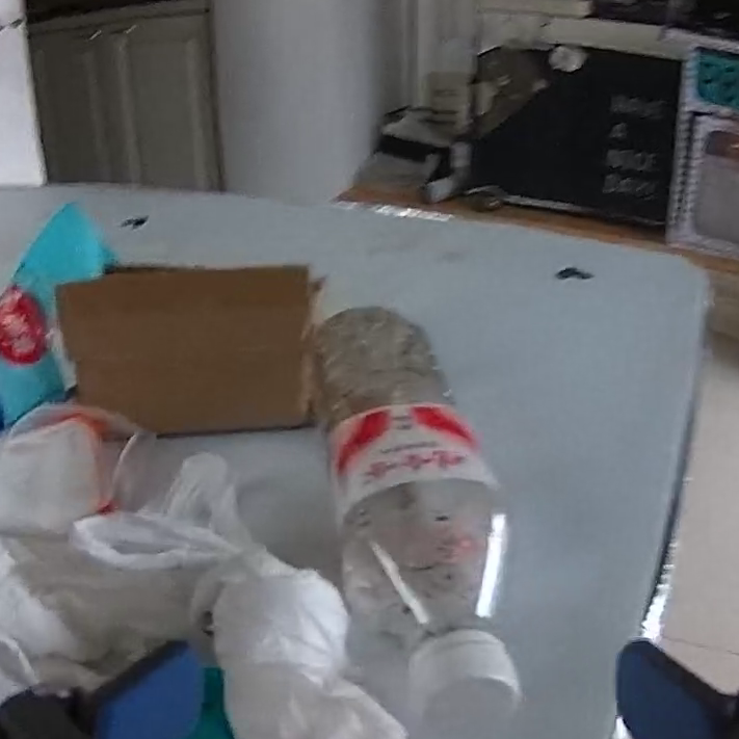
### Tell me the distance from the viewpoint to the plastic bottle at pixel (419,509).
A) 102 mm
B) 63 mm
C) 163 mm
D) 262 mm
D)

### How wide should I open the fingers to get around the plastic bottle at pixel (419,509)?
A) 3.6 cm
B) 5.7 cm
B)

